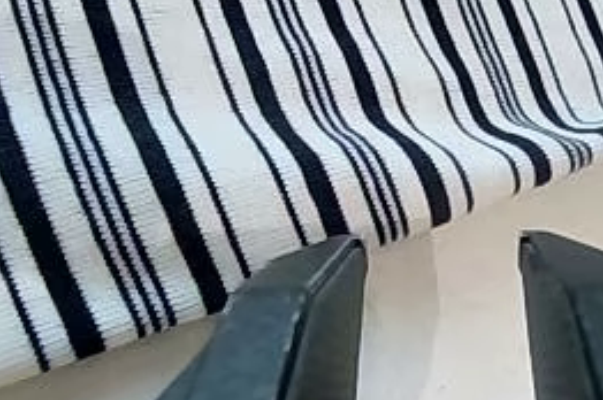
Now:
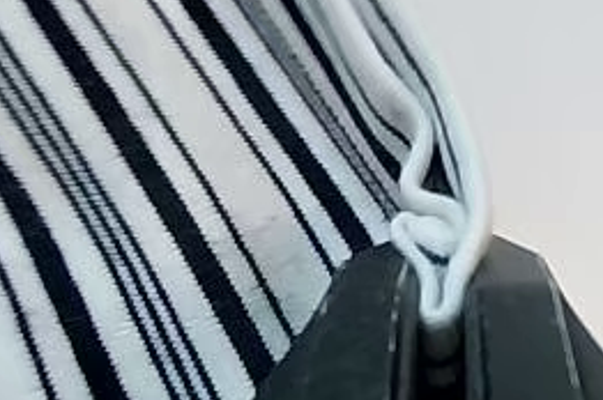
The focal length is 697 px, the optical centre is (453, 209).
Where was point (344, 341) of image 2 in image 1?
on the gripper
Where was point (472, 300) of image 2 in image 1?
on the gripper
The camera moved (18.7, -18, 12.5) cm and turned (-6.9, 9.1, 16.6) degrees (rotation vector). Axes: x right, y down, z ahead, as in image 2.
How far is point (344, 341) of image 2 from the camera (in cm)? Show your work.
In image 1: it moves with the camera, so can't triangulate
Depth by eye ≈ 6.9 cm
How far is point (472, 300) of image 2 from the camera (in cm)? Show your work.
In image 1: it moves with the camera, so can't triangulate
Depth by eye ≈ 7.5 cm
